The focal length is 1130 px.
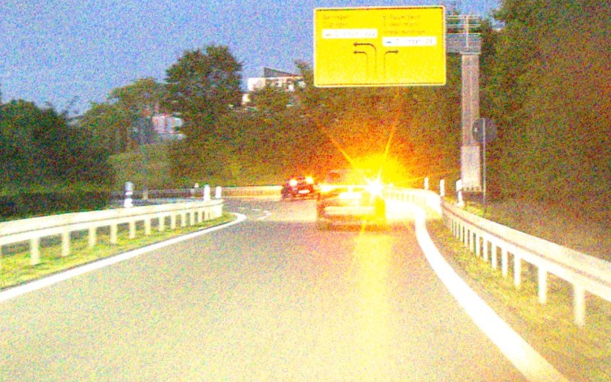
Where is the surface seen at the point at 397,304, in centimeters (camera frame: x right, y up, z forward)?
(103, -122, 1278)

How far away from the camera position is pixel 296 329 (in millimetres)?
10660

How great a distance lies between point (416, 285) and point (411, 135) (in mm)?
53284

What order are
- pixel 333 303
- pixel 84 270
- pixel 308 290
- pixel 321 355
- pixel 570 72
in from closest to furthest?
pixel 321 355
pixel 333 303
pixel 308 290
pixel 84 270
pixel 570 72

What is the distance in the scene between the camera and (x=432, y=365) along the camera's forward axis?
345 inches

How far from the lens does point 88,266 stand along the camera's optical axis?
18.0 m

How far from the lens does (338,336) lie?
10273 mm

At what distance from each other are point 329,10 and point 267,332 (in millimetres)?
43018

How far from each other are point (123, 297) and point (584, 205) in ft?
76.3

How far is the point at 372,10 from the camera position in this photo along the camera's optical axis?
52.4 meters

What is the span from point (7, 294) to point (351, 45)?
3988 cm

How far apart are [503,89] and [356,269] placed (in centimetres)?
3633

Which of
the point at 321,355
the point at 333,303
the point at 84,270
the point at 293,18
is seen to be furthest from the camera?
the point at 293,18

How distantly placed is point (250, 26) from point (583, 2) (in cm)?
1963

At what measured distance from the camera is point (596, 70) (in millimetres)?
30619

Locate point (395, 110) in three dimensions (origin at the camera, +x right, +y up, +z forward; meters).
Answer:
(6.16, 5.29, 78.05)

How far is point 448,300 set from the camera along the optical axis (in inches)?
520

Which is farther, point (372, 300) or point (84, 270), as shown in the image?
point (84, 270)

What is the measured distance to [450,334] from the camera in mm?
10553

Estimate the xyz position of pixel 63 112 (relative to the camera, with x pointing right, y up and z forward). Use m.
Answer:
(-8.57, 2.67, 39.61)

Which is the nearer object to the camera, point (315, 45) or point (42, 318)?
point (42, 318)

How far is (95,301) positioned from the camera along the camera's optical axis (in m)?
12.9

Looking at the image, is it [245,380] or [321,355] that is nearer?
[245,380]
